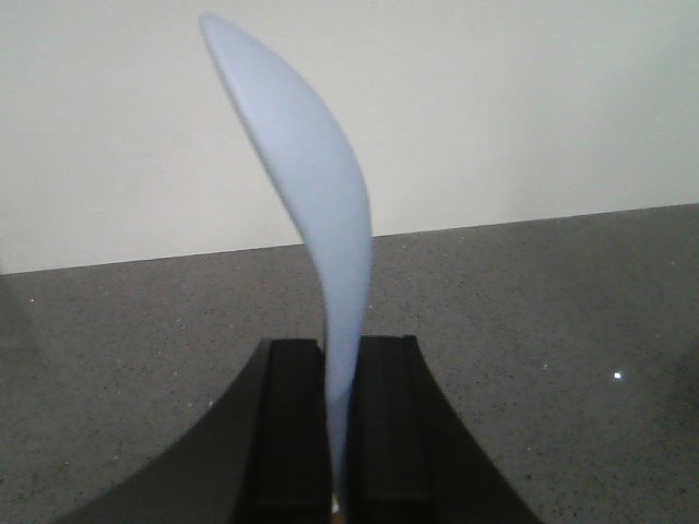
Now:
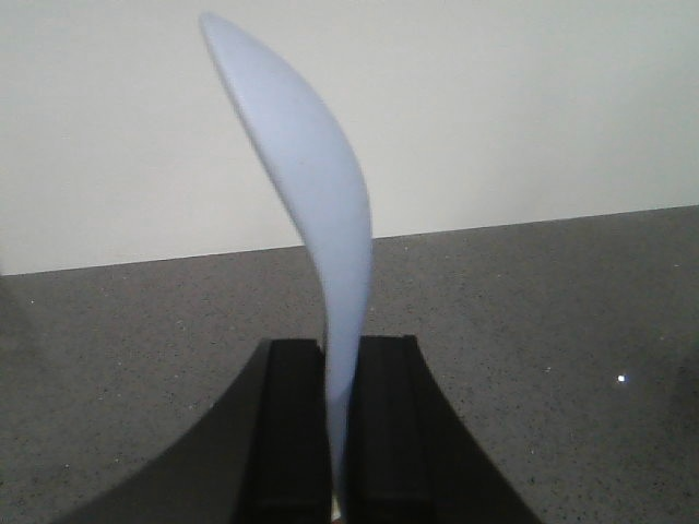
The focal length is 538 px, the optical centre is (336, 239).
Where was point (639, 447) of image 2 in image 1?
[635, 443]
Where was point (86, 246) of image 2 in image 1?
[86, 244]
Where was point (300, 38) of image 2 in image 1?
[299, 37]
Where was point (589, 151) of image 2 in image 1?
[586, 149]
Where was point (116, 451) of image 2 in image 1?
[115, 448]
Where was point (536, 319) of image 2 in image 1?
[534, 317]
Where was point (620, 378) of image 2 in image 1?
[616, 375]
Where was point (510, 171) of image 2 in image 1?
[508, 170]
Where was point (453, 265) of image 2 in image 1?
[451, 264]
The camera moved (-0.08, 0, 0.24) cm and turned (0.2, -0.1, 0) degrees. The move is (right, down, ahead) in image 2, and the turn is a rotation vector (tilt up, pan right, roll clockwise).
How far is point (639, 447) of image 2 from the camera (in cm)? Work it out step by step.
Match in image 1: (635, 443)
Lens distortion: small
Corrected for the turn = (635, 443) rotated by (-0.2, 0.1, 0) degrees = (637, 445)
Disparity in x = 637 − 639 = -2 px, too small to triangulate
Depth by eye ≈ 40.3 cm
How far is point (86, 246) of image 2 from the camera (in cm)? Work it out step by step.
Match in image 1: (86, 244)
Lens distortion: small
Corrected for the turn = (86, 244) rotated by (-0.2, 0.1, 0) degrees = (87, 246)
Disparity in x = 87 − 86 = 1 px, too small to triangulate
Depth by eye ≈ 65.7 cm
